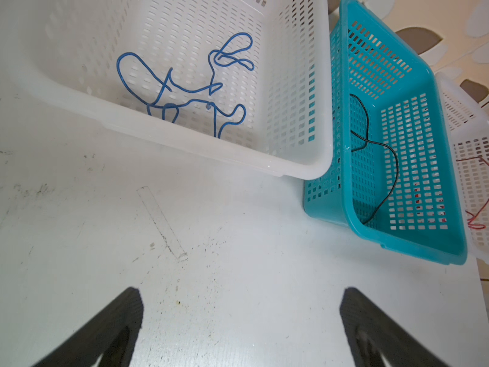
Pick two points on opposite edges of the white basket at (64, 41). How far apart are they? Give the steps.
Physical size: about 25.9 cm
Edge pixels: (26, 89), (330, 89)
Size in pixels = 330 - 26 = 304 px
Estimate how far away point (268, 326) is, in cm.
25.3
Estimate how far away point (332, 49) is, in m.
0.322
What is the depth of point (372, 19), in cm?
34.0
